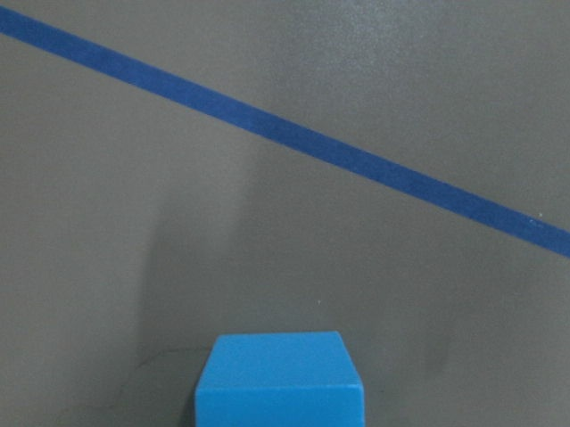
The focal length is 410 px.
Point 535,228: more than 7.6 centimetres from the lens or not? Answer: yep
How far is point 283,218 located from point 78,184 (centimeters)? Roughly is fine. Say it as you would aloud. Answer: eight centimetres
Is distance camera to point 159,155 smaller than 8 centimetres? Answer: nope
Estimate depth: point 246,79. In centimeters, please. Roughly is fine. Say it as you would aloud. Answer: seventeen centimetres
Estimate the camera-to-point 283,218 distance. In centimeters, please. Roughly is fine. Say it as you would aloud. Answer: seventeen centimetres
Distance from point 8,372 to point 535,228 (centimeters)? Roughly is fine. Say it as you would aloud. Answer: twenty-three centimetres
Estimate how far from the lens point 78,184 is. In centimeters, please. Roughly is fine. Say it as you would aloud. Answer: seventeen centimetres
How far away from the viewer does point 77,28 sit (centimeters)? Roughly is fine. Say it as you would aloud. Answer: seventeen centimetres
